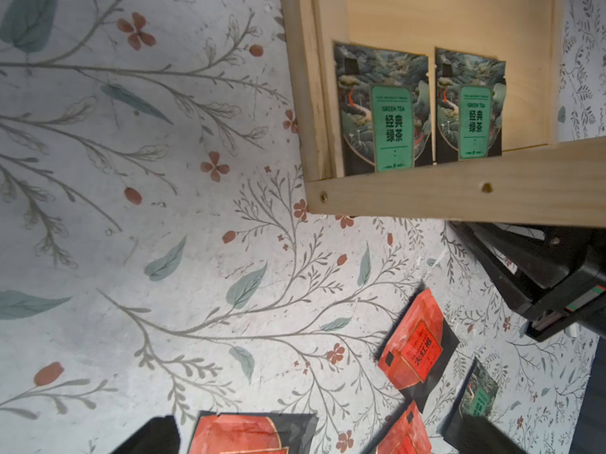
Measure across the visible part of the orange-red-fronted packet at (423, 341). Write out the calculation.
Physical span ≈ 7.8 cm
Opposite edges: (397, 388), (441, 310)
Apparent span = √((441 − 397)² + (388 − 310)²) = 90 px
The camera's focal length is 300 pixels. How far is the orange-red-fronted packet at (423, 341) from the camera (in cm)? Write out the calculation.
Distance from the camera = focal length × physical span ÷ apparent span = 300 × 7.8 ÷ 90 = 26.0 cm
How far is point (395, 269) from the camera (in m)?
0.244
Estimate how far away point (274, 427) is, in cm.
20.0
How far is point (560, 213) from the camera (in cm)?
8.5
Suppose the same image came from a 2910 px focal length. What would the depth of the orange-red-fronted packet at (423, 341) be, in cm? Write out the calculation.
Distance from the camera = focal length × physical span ÷ apparent span = 2910 × 7.8 ÷ 90 = 252.2 cm
